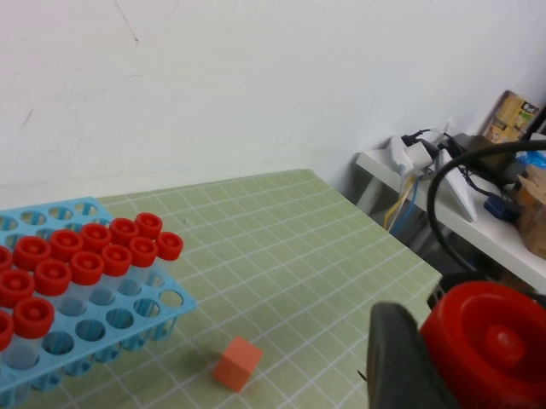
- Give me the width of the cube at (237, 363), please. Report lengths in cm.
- 3.5 cm
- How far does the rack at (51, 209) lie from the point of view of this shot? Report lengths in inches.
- 22.7 in
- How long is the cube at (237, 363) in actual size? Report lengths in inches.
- 1.9 in
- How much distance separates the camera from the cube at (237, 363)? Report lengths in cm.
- 51.8 cm
